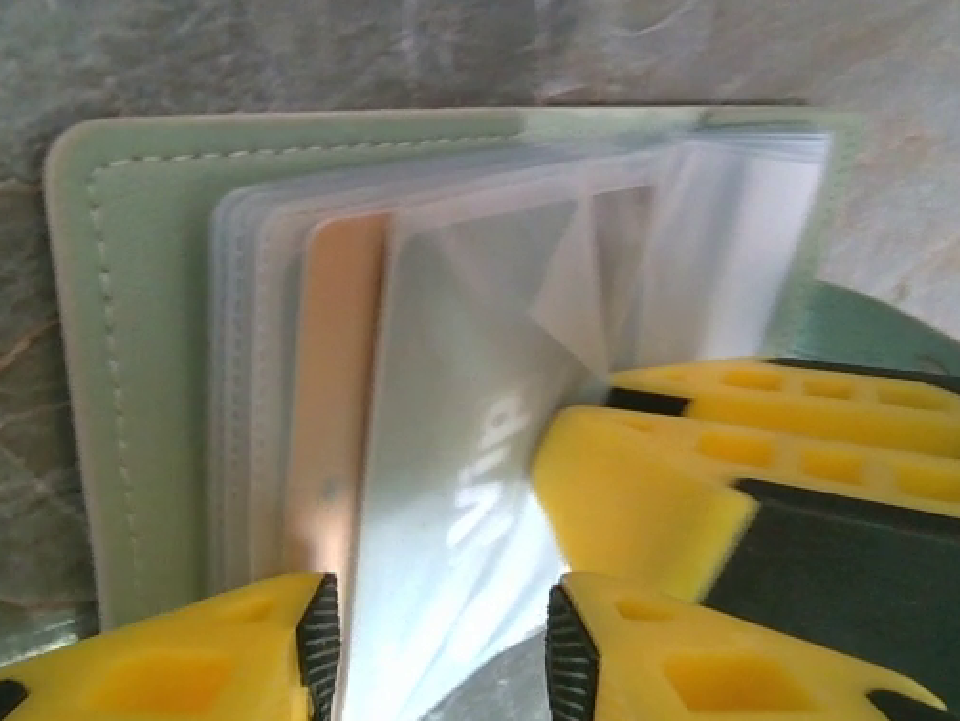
If the end effector wanted to touch the card holder seen at (136, 345), how should it shift along each of its own axes?
[A] right: 0.032 meters, down: 0.036 meters, back: 0.000 meters
[B] right: 0.032 meters, up: 0.036 meters, back: 0.000 meters
[C] left: 0.032 meters, down: 0.036 meters, back: 0.000 meters
[D] left: 0.032 meters, up: 0.036 meters, back: 0.000 meters
D
What is the lateral distance, with direction, from the gripper tips to the tan credit card seen at (343, 402)?
Left: 0.012 meters
Can you tell how far the tan credit card seen at (343, 402) is from the camera?
[A] 0.182 meters
[B] 0.092 meters
B
